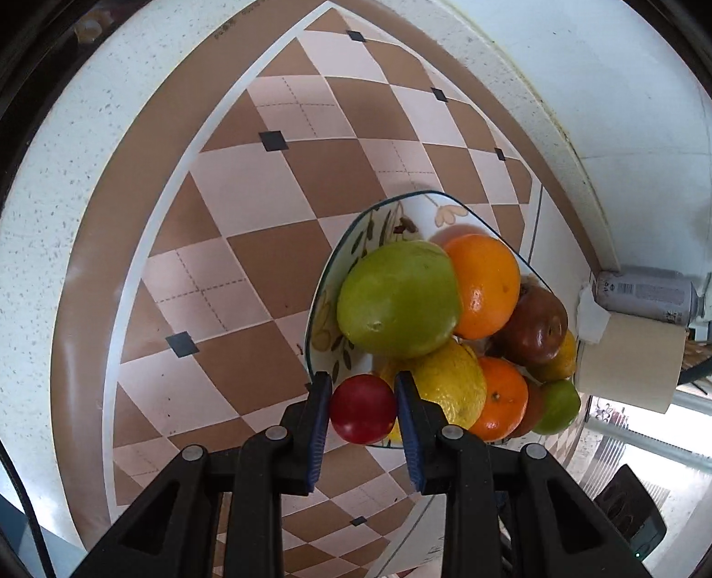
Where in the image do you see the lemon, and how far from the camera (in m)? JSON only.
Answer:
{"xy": [451, 384], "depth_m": 0.121}

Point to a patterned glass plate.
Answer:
(386, 219)

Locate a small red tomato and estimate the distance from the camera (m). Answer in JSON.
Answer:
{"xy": [364, 409], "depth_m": 0.103}

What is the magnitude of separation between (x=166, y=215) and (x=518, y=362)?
25.6cm

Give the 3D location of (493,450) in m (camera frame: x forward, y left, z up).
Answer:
(0.068, -0.042, -0.048)

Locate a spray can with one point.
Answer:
[643,295]

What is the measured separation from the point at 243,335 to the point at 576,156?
0.377 m

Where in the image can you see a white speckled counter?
[70, 146]

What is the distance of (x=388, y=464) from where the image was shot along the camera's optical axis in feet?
0.626

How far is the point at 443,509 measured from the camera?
0.237 meters

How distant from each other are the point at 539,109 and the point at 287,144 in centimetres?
24.8

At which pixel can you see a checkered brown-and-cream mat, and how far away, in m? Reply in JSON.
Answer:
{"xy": [249, 251], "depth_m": 0.138}

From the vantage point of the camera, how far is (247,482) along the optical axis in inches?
2.06

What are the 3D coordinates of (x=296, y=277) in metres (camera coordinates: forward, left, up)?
(0.150, 0.032, 0.006)

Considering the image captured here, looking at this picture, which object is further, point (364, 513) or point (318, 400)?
point (364, 513)

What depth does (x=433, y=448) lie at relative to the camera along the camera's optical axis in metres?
0.069

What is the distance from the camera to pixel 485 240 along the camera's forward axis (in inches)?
5.74

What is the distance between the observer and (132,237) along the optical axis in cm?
10.8

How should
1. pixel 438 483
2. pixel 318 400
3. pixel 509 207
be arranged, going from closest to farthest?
pixel 438 483 < pixel 318 400 < pixel 509 207

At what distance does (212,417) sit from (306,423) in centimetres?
8.8

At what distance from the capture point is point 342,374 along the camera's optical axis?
0.150m

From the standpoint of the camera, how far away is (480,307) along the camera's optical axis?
0.140m

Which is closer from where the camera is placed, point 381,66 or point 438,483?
point 438,483
